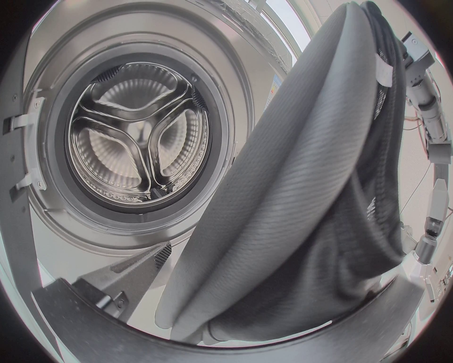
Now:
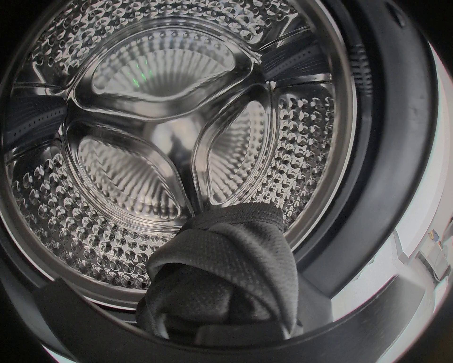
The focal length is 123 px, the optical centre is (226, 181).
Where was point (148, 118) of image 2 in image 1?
[125, 120]
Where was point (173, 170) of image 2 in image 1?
[138, 150]
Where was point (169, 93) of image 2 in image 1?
[137, 107]
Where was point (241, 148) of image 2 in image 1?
[179, 138]
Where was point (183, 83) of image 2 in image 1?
[145, 101]
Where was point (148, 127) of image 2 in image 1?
[124, 124]
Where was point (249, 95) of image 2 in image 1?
[184, 106]
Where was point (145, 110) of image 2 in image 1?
[123, 115]
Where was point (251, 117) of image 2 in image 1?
[186, 119]
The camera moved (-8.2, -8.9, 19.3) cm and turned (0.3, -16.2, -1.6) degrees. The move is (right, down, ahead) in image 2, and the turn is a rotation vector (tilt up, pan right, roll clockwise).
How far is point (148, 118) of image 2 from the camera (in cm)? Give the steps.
Match in image 1: (125, 120)
Lens distortion: too large to triangulate
Depth by eye ≈ 17.4 cm
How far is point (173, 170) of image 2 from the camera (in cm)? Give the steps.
Match in image 1: (138, 150)
Lens distortion: too large to triangulate
Depth by eye ≈ 23.0 cm
